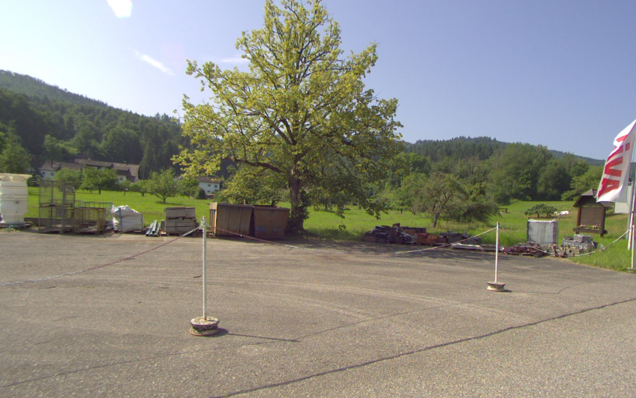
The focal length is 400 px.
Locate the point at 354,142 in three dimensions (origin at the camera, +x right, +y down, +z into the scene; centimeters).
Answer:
(159, -238, 1779)

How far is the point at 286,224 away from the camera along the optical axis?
753 inches

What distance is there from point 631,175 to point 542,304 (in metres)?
13.5

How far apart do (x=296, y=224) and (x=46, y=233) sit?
1006 centimetres

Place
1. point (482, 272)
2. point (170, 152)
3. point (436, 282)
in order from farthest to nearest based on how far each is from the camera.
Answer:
point (170, 152) → point (482, 272) → point (436, 282)

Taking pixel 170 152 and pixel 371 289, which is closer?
pixel 371 289

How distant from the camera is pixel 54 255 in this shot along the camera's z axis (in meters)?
9.40

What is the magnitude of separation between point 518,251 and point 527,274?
19.2 feet

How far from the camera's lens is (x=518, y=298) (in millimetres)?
7163

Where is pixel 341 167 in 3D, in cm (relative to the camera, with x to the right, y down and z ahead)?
(105, -138, 1823)

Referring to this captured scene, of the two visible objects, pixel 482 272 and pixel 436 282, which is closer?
pixel 436 282

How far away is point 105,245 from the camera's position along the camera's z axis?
1145 cm

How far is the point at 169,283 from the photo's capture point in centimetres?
723

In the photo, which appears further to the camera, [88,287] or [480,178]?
[480,178]

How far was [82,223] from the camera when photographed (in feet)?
48.7

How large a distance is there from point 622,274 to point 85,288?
12734 millimetres

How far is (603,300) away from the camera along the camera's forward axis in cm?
739

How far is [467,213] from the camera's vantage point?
7254 centimetres

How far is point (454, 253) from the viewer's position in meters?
14.2

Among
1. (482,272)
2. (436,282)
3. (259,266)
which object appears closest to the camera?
(436,282)

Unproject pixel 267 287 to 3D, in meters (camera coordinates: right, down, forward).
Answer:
(-0.93, 1.57, 7.23)

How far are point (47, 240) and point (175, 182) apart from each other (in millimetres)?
57920

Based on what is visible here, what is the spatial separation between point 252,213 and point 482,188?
2569 inches
